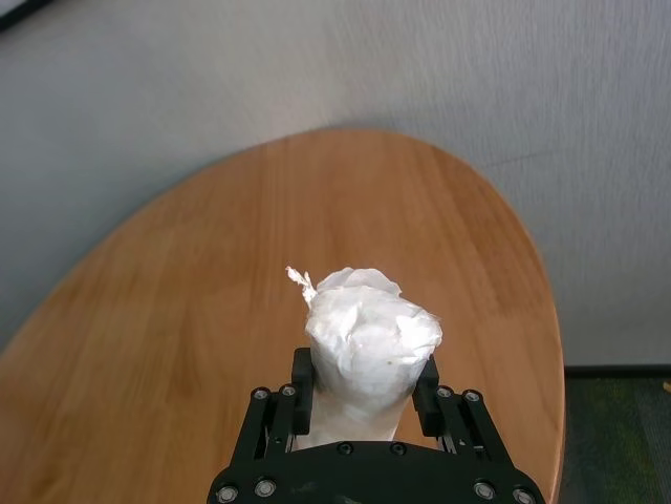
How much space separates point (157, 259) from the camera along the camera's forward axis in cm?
48.4

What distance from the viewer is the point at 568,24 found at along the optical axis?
385 millimetres

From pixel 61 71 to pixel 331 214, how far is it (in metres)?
0.415

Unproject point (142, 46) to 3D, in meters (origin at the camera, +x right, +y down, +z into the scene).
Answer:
(-0.225, -0.241, 0.477)

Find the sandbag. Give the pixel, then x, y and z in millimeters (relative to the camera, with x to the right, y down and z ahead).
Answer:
(367, 340), at (11, 29, 139)

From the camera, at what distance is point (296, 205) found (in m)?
0.438

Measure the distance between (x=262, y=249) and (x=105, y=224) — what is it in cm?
51.0

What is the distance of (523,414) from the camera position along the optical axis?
0.741ft

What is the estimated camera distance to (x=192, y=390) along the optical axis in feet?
1.103

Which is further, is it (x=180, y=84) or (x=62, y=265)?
(x=62, y=265)

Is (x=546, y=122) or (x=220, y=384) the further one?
(x=546, y=122)

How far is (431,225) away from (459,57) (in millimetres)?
205

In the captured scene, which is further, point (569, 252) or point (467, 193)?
point (569, 252)

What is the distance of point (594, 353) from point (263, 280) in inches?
30.09

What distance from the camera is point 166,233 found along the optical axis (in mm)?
515

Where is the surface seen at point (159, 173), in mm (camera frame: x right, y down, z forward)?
(-274, -126, 642)

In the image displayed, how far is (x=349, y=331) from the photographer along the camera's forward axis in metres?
0.142

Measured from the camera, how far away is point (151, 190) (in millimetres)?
677
